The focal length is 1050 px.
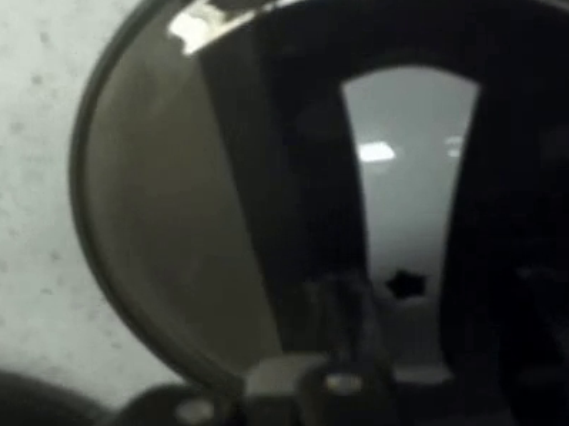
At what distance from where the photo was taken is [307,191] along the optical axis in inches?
6.90

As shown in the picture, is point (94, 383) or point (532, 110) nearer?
point (532, 110)

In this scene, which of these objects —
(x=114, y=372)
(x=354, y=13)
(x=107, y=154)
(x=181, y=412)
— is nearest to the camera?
(x=181, y=412)

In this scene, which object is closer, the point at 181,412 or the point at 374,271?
the point at 181,412

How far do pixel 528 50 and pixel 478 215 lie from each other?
3.1 cm

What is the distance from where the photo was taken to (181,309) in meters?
0.197

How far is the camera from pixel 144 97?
0.167m

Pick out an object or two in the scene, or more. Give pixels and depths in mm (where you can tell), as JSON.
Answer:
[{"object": "round glass lid", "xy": [160, 188]}, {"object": "grey handle", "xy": [412, 160], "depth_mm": 169}]

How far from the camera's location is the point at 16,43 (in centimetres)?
17.3

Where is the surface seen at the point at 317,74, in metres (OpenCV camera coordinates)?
(0.005, -0.021, 0.161)

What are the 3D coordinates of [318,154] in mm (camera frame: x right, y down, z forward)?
(5, -10, 171)

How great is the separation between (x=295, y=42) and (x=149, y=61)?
24 mm

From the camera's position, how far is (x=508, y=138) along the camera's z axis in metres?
0.165

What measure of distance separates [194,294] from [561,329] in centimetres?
7.4

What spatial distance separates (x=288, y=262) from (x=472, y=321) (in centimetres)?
3.5

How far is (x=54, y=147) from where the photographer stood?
18.6 centimetres

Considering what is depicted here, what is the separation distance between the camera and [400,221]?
0.581ft

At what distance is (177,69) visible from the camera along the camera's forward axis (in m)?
0.163
